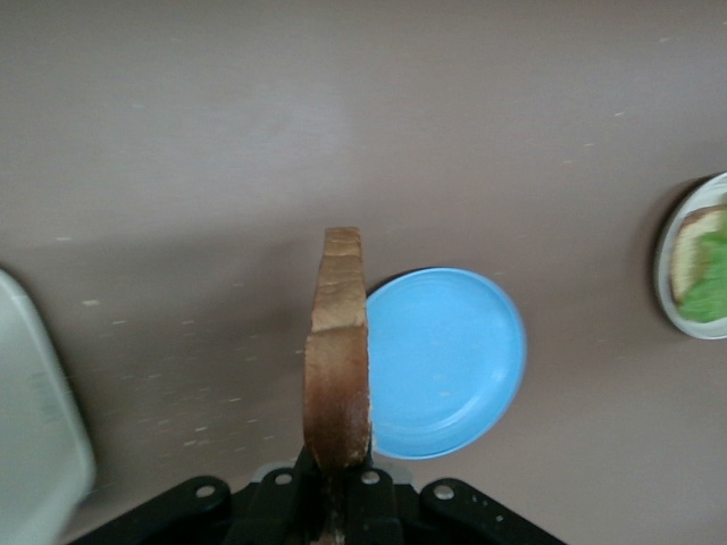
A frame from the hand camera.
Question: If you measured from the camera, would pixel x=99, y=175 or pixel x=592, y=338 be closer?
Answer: Pixel x=99, y=175 is closest.

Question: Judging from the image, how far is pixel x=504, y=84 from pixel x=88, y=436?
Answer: 0.497 meters or so.

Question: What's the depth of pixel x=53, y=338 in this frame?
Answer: That's 0.361 meters.

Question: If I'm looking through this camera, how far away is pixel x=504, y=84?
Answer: 0.415 meters.

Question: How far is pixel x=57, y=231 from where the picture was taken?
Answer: Somewhere near 0.346 meters.

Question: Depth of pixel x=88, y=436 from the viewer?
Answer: Approximately 0.385 meters.

